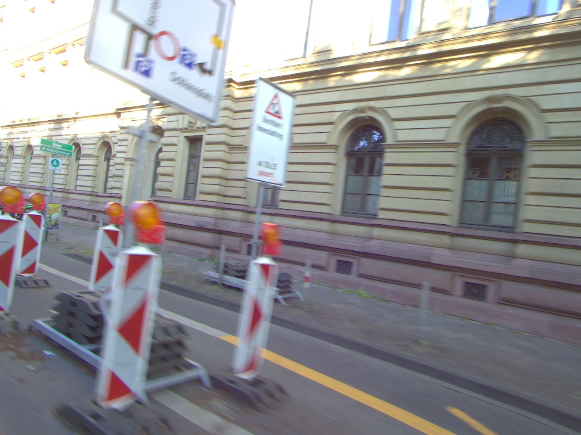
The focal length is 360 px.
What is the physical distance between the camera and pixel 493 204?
790cm

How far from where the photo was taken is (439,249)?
790 centimetres

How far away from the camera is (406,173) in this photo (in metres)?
8.53

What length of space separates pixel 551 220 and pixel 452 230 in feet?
5.95

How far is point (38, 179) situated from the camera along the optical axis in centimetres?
2227

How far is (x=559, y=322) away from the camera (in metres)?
6.43

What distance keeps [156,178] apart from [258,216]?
7373mm

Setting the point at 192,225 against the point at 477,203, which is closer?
the point at 477,203

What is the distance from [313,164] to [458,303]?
5.07 meters

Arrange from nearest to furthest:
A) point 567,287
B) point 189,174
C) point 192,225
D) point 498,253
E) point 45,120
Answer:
point 567,287
point 498,253
point 192,225
point 189,174
point 45,120

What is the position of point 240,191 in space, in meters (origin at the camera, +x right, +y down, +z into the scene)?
(-1.56, -0.78, 11.44)

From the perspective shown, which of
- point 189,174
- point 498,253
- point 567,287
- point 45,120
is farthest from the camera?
point 45,120

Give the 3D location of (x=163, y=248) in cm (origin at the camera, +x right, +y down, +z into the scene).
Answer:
(-95, 23, 271)

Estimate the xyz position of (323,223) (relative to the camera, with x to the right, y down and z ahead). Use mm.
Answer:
(900, 164, 9635)

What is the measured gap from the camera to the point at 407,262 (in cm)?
821

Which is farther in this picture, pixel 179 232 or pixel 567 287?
pixel 179 232

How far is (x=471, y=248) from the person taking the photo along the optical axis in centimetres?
786

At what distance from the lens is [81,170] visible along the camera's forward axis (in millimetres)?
19488

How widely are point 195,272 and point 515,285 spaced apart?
7.37m

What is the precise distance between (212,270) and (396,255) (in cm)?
492

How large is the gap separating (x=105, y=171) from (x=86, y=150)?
4.86 ft

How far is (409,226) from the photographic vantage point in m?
8.27

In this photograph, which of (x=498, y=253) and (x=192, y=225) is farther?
(x=192, y=225)
